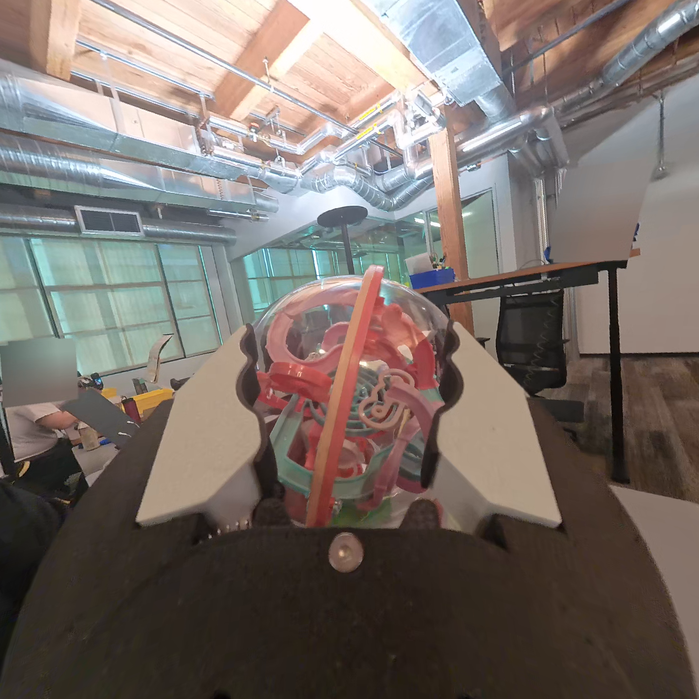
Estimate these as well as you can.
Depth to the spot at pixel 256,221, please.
486.8 cm.
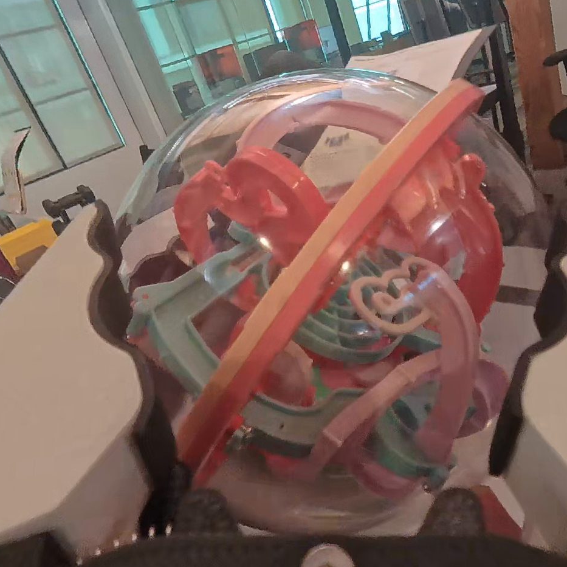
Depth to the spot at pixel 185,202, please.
13.6 cm.
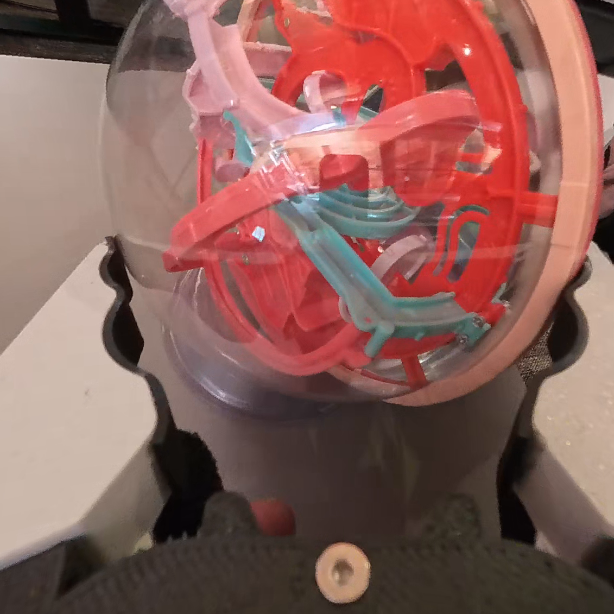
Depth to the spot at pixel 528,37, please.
9.1 cm.
